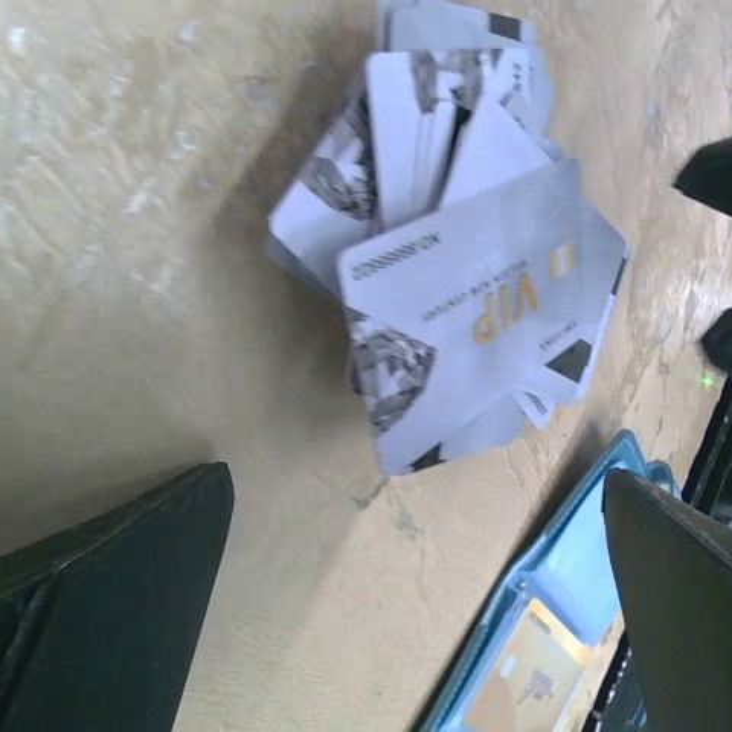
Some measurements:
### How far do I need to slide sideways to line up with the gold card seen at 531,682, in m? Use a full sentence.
The side-to-side move that centers the gripper on the gold card seen at 531,682 is 0.043 meters to the right.

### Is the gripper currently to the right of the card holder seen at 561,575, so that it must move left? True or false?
false

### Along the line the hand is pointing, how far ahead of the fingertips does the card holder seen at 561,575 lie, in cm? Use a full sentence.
Measured along the approach axis, the fingertips are short of the card holder seen at 561,575 by 3.8 centimeters.

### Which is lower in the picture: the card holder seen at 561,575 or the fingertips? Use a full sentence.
In the picture, the card holder seen at 561,575 appears lower than the fingertips.

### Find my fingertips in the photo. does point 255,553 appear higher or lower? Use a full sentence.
In the photo, point 255,553 appears lower than the fingertips.

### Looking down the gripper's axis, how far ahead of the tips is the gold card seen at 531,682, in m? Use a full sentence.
The forward distance from the fingertips along the approach axis to the gold card seen at 531,682 is 0.005 meters.

